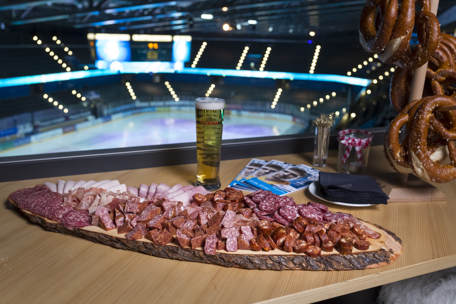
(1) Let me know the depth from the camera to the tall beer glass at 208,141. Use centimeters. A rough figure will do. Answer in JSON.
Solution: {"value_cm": 88}
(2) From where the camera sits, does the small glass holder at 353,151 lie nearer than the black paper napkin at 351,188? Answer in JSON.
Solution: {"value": false}
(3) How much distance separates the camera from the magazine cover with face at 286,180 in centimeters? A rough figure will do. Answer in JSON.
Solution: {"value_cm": 100}
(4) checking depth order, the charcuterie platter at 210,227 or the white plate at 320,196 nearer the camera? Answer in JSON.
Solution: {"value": "charcuterie platter"}
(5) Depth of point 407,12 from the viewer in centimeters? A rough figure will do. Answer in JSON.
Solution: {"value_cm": 81}
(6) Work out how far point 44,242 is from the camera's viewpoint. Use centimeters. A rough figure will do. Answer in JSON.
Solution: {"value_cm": 75}
